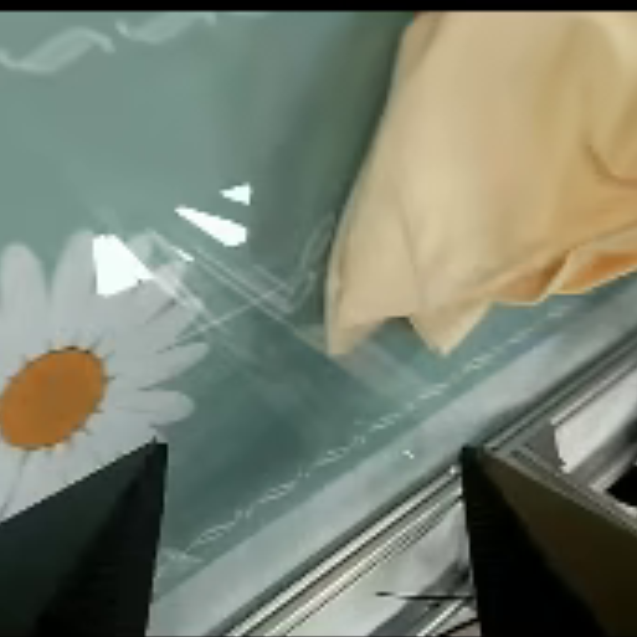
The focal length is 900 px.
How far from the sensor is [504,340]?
487 millimetres

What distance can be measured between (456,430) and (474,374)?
3.6 centimetres

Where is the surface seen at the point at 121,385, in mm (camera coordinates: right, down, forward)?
(-68, 23, 309)

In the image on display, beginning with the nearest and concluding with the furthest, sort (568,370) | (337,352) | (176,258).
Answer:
1. (176,258)
2. (337,352)
3. (568,370)

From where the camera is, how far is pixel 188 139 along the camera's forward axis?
0.938 ft

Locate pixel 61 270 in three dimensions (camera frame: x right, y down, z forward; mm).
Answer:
(-78, -15, 273)

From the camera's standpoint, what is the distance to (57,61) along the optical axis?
0.247 m

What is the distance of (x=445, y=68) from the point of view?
0.324 m

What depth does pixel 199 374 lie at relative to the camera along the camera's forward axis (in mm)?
334

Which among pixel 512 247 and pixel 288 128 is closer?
pixel 288 128

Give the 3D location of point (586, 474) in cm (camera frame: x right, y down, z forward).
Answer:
(20.1, 11.8, 66.8)

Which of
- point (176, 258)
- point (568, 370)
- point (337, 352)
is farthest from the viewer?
point (568, 370)

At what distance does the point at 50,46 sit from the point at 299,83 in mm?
92

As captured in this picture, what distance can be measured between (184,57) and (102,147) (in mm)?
37

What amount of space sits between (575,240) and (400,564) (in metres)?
0.226

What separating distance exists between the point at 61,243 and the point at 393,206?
13.1 centimetres

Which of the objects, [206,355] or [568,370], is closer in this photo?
[206,355]

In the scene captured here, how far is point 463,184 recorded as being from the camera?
36.3cm

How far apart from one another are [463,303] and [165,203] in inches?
6.56

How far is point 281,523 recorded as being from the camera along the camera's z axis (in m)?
0.419

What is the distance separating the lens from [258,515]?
0.403 metres

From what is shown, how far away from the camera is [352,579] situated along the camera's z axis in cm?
49.0

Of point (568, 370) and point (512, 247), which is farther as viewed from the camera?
point (568, 370)
